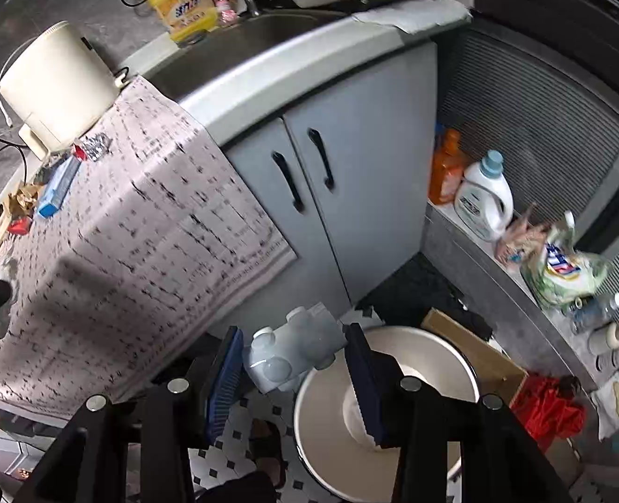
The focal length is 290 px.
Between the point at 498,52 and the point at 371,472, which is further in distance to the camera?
the point at 498,52

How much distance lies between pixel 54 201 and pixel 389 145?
57.1cm

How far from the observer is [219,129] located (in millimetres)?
281

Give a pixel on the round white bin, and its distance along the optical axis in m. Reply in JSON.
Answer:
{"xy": [333, 435], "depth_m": 0.390}

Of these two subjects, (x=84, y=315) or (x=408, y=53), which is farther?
(x=408, y=53)

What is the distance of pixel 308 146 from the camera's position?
0.392 m

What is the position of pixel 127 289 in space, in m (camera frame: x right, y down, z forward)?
(-0.245, 0.051, 0.331)

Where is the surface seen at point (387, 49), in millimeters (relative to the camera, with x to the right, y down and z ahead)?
(115, -285, 322)

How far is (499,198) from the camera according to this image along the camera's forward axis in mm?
560

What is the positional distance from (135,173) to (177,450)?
293 mm

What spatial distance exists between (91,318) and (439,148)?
79.0 cm

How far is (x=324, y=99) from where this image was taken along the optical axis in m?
0.345

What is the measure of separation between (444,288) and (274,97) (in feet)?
2.998

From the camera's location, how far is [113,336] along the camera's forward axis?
1.183 ft

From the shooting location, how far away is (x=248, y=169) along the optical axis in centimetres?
35.9

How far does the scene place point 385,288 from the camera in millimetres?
1033

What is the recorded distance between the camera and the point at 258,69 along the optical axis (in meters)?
0.305

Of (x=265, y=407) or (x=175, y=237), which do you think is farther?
(x=265, y=407)
